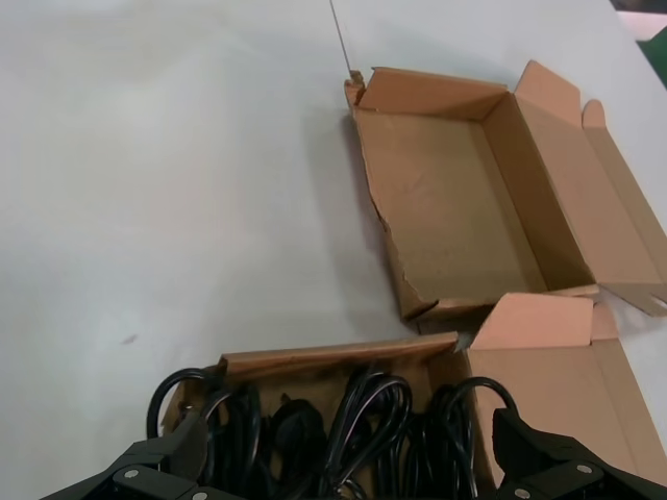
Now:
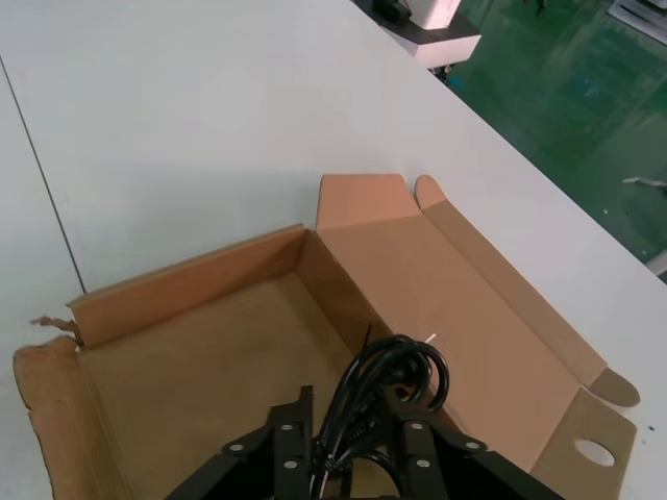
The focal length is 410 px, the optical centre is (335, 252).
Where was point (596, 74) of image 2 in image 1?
out of view
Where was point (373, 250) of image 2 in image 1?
[545, 127]
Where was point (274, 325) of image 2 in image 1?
[461, 148]
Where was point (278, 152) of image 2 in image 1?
[488, 45]
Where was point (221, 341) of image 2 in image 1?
[429, 141]
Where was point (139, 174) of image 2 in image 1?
[394, 23]
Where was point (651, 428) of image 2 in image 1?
out of view
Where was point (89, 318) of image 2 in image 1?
[374, 85]
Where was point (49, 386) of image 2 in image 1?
[351, 109]
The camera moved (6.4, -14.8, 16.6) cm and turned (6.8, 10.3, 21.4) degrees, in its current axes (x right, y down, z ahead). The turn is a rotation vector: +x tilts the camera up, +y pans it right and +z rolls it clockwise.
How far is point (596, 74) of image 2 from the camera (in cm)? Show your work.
Same point in image 1: out of view, so can't triangulate
Estimated depth ≈ 300.9 cm
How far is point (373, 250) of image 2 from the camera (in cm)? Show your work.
Same point in image 1: (545, 127)
Lens distortion: small
Corrected for the turn = (545, 127) rotated by (-6.8, -10.3, -21.4) degrees = (410, 135)
Parallax in y = 135 - 250 = -115 px
Pixels from centre = 135 - 252 = -117 px
Depth = (focal length * move down - pixels from centre * move ahead) / parallax = (410 * (-14.8) - (-117) * 16.6) / (-115) = (-6068 - (-1942.2)) / (-115) = -4125.8 / (-115) = 35.9 cm
